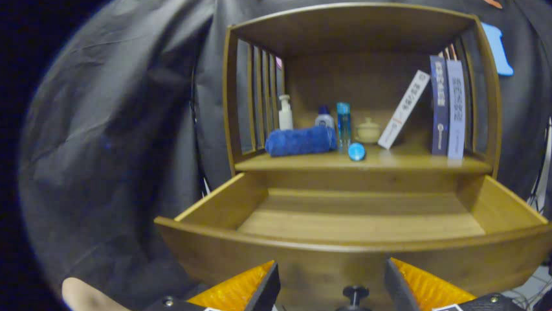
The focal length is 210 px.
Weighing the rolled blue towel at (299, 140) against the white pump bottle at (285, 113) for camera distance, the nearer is the rolled blue towel.
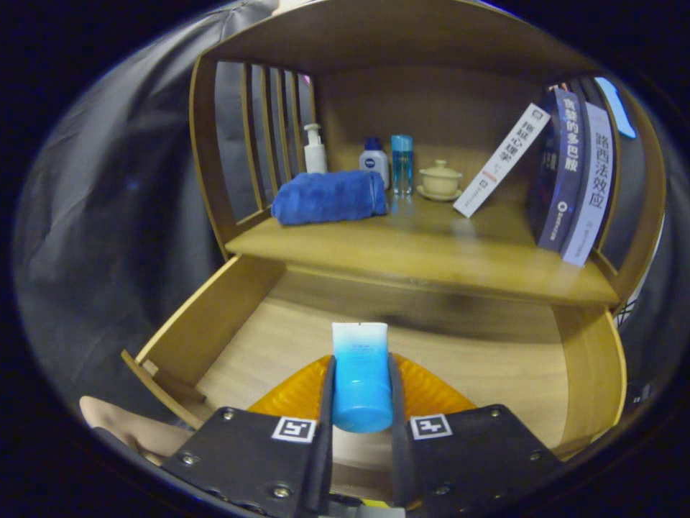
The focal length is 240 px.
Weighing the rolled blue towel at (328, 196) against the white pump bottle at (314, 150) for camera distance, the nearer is the rolled blue towel.
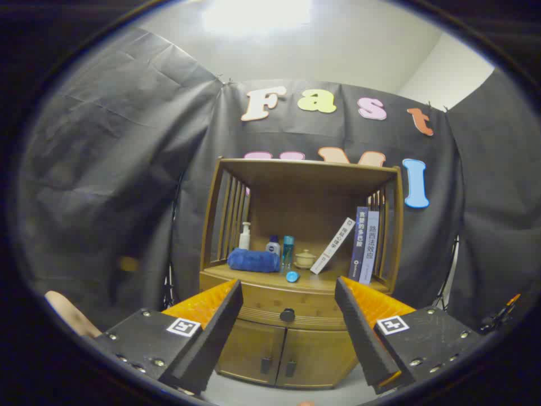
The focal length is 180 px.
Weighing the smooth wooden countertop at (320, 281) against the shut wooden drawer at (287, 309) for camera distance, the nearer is the shut wooden drawer.
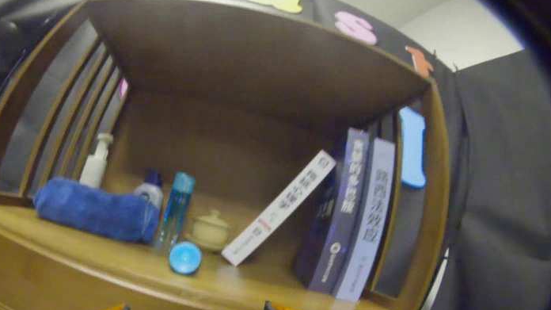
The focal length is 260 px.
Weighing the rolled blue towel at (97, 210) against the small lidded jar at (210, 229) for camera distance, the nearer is the rolled blue towel.
